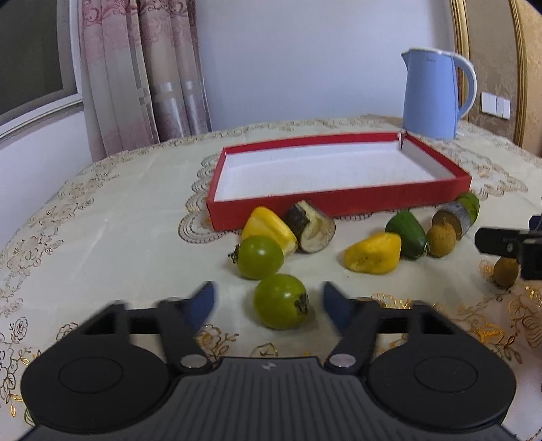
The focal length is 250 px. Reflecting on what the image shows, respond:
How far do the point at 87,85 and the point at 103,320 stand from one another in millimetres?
995

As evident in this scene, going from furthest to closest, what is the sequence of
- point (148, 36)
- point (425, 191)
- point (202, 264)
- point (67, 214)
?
point (148, 36) → point (67, 214) → point (425, 191) → point (202, 264)

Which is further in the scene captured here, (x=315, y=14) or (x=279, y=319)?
(x=315, y=14)

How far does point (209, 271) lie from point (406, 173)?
296mm

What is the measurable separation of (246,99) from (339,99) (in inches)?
18.53

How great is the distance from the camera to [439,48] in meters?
0.74

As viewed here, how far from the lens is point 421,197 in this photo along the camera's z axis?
241 millimetres

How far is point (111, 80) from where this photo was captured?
0.64m

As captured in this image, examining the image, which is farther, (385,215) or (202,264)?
(385,215)

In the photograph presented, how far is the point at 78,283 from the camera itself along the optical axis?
0.652 ft

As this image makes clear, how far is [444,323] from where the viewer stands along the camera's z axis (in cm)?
7.0

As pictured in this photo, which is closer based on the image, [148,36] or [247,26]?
[148,36]

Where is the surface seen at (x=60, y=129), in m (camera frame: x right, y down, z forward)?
(-0.765, -0.353, 0.643)

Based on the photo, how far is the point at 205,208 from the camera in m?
0.30

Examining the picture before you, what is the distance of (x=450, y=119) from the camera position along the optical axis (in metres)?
0.47

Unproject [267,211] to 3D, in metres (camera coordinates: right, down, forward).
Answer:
(-0.002, -0.013, 0.214)

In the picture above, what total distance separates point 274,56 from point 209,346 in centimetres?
127.2

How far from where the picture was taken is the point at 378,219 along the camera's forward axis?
244 mm

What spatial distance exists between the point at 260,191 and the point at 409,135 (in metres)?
0.28

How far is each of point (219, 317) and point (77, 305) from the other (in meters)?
0.14

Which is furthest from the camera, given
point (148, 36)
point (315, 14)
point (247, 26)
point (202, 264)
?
point (247, 26)

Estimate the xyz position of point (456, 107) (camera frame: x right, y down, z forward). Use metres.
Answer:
(0.469, -0.298, 0.456)

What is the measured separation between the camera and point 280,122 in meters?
0.64
